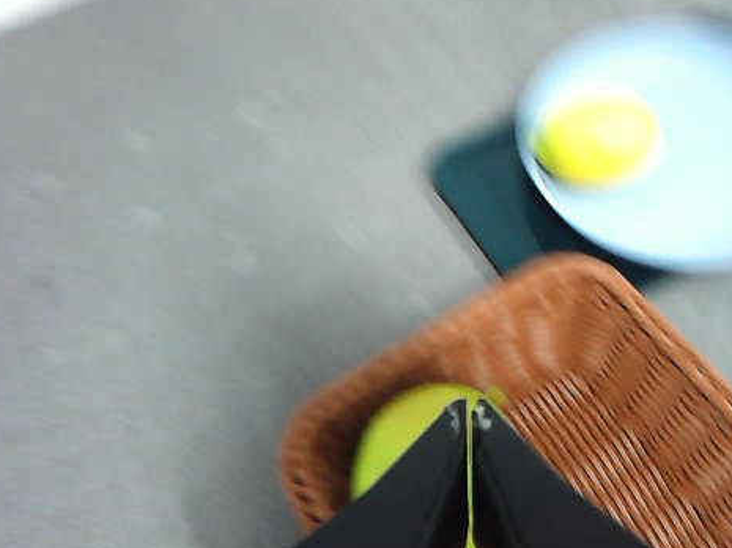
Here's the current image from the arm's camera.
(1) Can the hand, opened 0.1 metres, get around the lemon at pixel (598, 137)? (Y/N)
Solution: Y
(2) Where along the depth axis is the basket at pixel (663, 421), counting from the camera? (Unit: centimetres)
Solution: About 36.0 centimetres
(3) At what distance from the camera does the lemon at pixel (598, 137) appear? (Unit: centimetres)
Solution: About 44.1 centimetres
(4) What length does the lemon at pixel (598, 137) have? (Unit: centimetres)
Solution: About 8.1 centimetres
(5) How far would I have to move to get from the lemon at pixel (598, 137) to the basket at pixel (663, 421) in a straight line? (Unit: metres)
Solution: About 0.179 metres
